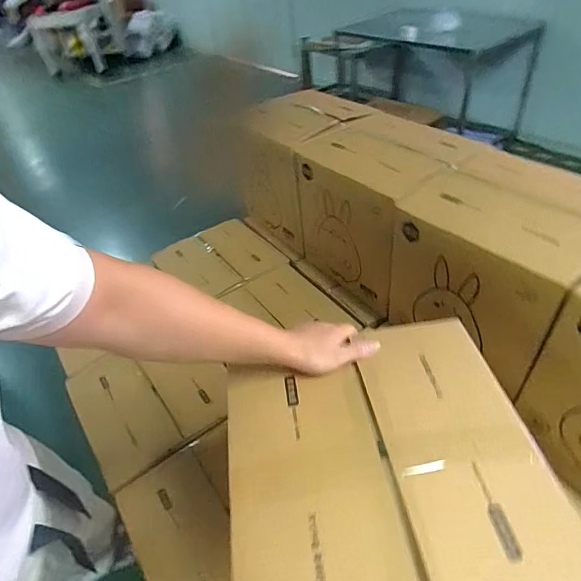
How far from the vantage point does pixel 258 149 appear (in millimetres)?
1226

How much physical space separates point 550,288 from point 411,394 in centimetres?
34.0

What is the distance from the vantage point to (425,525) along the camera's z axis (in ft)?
1.364

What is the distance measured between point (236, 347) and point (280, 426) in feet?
0.371

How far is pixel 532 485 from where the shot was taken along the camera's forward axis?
443mm

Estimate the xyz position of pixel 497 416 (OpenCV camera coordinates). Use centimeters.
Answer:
(24.9, 15.1, 50.7)

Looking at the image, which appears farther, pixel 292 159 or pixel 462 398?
pixel 292 159

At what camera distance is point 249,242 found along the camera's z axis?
4.634ft

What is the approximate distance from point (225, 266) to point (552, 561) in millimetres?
1130

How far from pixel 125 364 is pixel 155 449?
0.225 meters

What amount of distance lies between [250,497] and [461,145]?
940 millimetres

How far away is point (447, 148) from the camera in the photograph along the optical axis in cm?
104.8

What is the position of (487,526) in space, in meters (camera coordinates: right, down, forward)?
(0.192, 0.229, 0.409)

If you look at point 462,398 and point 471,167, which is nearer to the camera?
point 462,398

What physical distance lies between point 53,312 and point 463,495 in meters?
0.416

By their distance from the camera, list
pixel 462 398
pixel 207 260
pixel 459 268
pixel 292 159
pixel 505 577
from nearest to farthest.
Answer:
pixel 505 577
pixel 462 398
pixel 459 268
pixel 292 159
pixel 207 260

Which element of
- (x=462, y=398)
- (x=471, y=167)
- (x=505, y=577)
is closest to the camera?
(x=505, y=577)

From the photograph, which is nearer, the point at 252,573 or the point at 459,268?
the point at 252,573

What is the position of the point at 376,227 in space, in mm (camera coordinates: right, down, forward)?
(203, -148, 988)

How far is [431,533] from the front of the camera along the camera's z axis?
410 millimetres

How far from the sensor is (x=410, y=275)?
0.947m

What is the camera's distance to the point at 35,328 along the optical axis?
1.016 ft

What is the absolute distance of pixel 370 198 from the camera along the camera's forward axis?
37.53 inches
